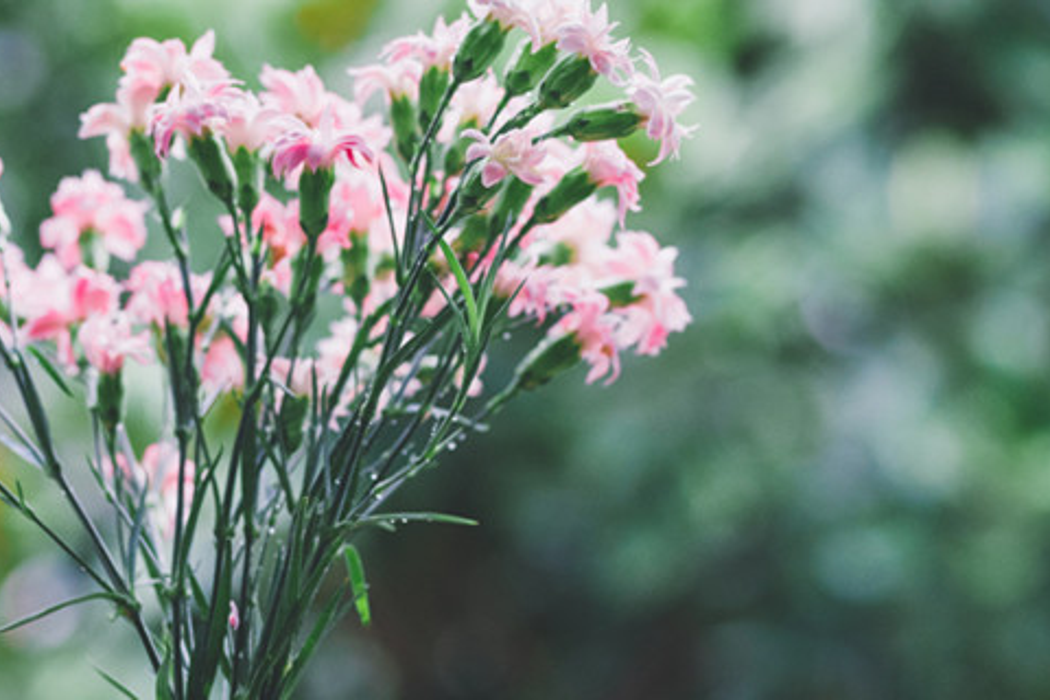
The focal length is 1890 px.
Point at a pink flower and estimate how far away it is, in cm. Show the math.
Pixel: (648, 292)
Opposite edges: (635, 232), (659, 351)
Span in pixels = √((659 - 635)² + (351 - 232)²) = 121 px
Physical span ≈ 3.6 cm
Distance from the camera = focal length × physical span / span in pixels = 1890 × 3.6 / 121 = 56.2 cm
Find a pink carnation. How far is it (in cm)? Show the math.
Pixel: (661, 106)
Opposite edges: (646, 51), (674, 156)
Span in pixels = √((674 - 646)² + (156 - 51)²) = 109 px
Physical span ≈ 3.0 cm
Distance from the camera = focal length × physical span / span in pixels = 1890 × 3.0 / 109 = 52.0 cm
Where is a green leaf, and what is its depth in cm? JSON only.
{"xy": [51, 611], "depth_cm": 51.3}
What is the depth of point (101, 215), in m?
0.605
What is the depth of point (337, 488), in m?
0.523
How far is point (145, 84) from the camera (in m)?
0.564
